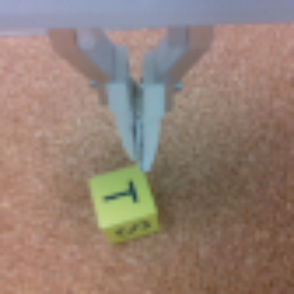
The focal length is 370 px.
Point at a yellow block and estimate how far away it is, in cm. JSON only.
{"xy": [127, 208], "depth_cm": 21.7}
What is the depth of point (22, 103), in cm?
29.6
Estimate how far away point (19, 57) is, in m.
0.318
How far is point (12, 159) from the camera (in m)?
0.273
